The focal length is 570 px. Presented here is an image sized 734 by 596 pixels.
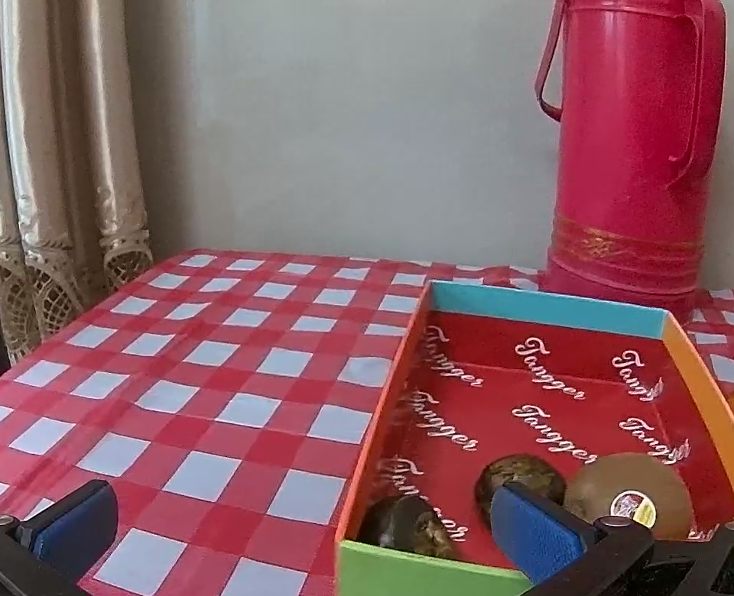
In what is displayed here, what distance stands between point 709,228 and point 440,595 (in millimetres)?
549

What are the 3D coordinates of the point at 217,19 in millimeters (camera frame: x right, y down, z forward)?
(-159, -317, 573)

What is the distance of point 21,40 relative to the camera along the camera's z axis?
46.5 cm

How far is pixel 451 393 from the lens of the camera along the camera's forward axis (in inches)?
13.55

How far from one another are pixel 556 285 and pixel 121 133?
47.9 cm

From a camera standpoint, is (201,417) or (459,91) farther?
(459,91)

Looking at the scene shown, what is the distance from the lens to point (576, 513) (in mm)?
211

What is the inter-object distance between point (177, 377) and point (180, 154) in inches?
14.62

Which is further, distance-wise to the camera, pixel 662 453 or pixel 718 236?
pixel 718 236

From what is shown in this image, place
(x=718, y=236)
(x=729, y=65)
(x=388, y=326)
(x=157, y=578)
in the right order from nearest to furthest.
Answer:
(x=157, y=578) < (x=388, y=326) < (x=729, y=65) < (x=718, y=236)

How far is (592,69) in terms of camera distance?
405 mm

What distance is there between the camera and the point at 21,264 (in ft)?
1.794

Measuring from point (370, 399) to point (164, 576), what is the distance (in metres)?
0.167

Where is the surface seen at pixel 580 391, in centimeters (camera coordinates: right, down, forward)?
(13.9, 5.8, 34.8)

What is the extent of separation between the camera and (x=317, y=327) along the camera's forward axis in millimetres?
433

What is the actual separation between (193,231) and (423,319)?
0.409m

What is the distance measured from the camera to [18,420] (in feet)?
0.984

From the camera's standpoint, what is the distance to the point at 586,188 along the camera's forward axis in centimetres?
44.0

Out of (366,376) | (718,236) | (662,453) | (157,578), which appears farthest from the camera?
(718,236)

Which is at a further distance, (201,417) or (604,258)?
(604,258)

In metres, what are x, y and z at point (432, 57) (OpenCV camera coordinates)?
(0.071, -0.246, 0.548)

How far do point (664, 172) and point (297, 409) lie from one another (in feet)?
1.074

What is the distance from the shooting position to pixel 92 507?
10.6 cm
